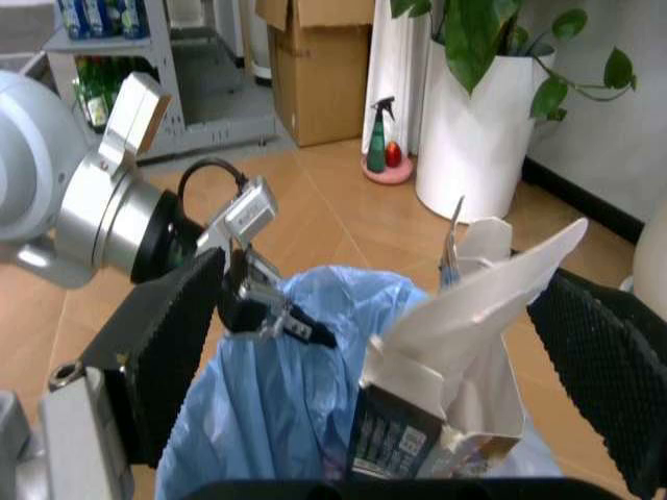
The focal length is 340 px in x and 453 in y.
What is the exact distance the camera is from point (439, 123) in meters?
1.108

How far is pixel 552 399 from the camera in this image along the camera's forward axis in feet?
2.364

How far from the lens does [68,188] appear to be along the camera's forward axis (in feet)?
0.832

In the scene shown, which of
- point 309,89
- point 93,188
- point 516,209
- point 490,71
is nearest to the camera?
point 93,188

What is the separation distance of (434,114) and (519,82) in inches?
10.12

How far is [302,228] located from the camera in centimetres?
114.8

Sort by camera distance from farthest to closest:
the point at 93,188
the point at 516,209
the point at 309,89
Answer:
the point at 309,89, the point at 516,209, the point at 93,188

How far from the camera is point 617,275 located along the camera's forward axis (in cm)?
100.2

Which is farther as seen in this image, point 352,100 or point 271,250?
point 352,100

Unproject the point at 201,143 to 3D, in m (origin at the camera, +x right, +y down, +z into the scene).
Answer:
(-0.570, -0.357, 1.480)

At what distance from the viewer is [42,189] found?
0.242m

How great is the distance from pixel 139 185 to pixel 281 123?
1.579 metres

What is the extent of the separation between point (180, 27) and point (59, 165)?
141.38 inches

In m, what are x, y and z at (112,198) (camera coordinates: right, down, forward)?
(-0.173, -0.031, 0.264)

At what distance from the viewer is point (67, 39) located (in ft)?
4.112

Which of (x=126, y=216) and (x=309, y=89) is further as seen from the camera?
(x=309, y=89)

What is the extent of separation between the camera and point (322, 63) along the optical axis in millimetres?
1471

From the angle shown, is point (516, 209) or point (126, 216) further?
point (516, 209)

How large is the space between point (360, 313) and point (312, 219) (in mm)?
874

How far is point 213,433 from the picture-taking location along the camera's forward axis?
28.6 centimetres

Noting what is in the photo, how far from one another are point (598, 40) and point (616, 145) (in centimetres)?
27.2

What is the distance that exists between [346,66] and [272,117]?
0.384 m

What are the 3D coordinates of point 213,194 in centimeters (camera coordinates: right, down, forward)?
(-45.6, -16.6, 130.3)
